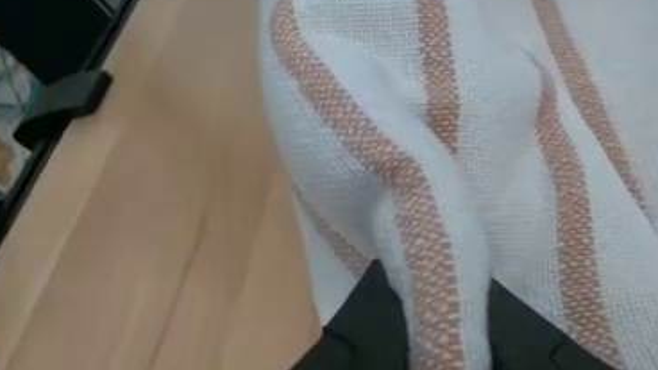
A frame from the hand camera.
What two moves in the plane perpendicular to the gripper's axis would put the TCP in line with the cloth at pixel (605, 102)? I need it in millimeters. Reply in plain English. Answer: The sideways and vertical offset from the gripper's axis to the cloth at pixel (605, 102) is 46mm to the right and 24mm up.
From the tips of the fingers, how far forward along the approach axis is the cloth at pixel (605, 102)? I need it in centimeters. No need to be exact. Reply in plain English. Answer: The forward offset of the cloth at pixel (605, 102) from the gripper's fingertips along the approach axis is 5cm.
